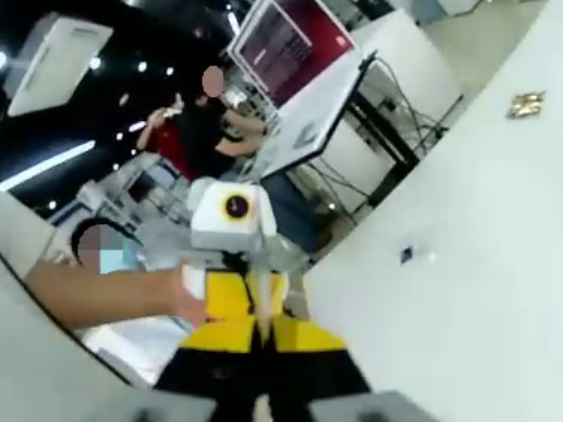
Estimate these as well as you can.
Measured from the camera, is the spot at pixel (x=417, y=95) farther than the spot at pixel (x=360, y=80)?
Answer:
Yes
Camera distance of the spot at pixel (x=68, y=68)? Roughly is fine. Spell it out.
Answer:
Eighty-two inches
Which is more close to camera, the spot at pixel (x=328, y=184) or the spot at pixel (x=325, y=291)?
Answer:
The spot at pixel (x=325, y=291)
Give the 3D distance separating the spot at pixel (x=325, y=291) and the spot at pixel (x=417, y=95). Roughly is fine. Spell it out.
Answer:
Sixty-nine inches
what is distance of the spot at pixel (x=442, y=356) to the camera
Roughly is fine. Spell it out.
Answer:
Ten inches
the camera and the spot at pixel (x=500, y=168) less than 10 inches apart?
Answer:
No
If you stretched a string from the spot at pixel (x=442, y=356) straight to the spot at pixel (x=360, y=80), how long would it be? Roughly is fine. Spell it out.
Answer:
Eighteen inches
